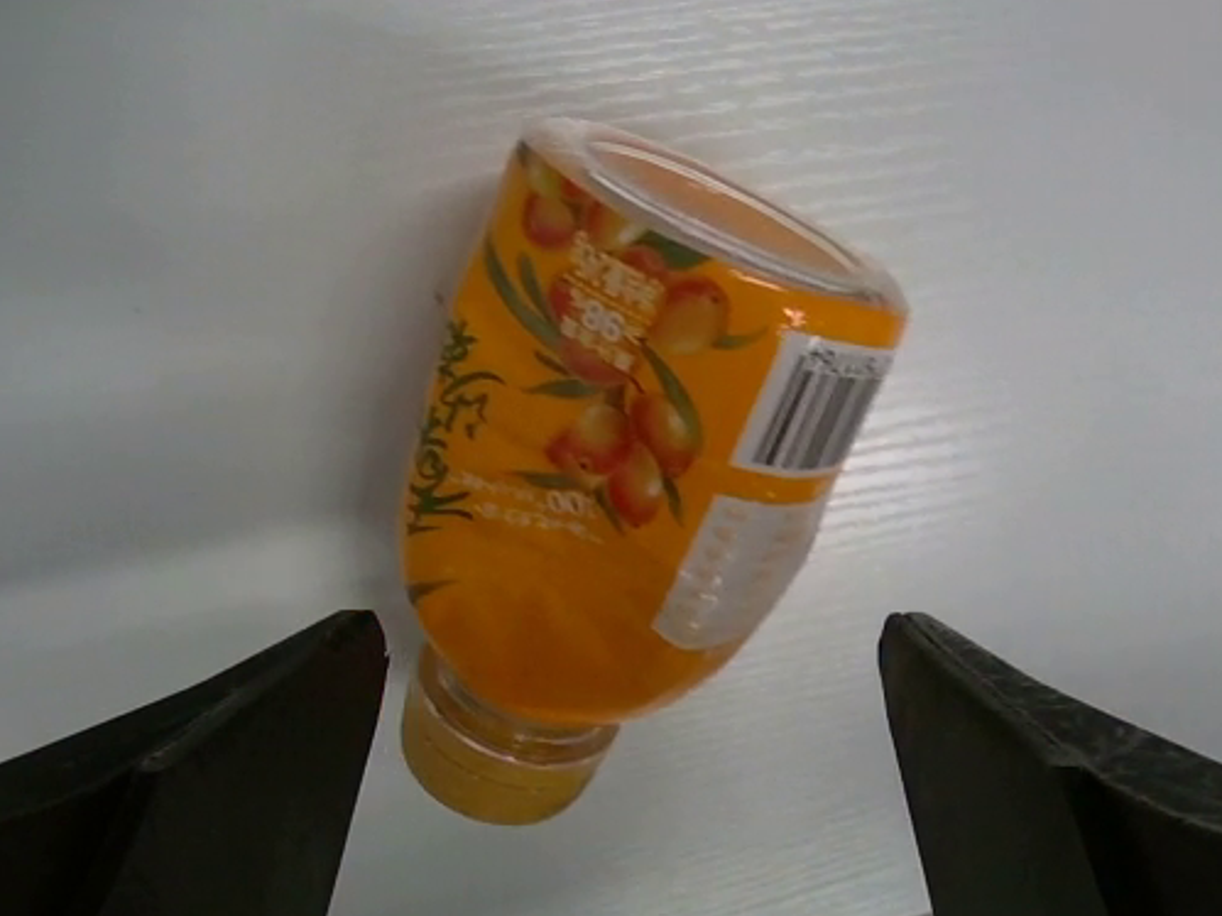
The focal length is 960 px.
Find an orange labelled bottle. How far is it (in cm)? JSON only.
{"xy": [667, 353], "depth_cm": 12.1}
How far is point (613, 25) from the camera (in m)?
0.166
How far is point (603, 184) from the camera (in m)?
0.120
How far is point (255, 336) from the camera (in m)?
0.169
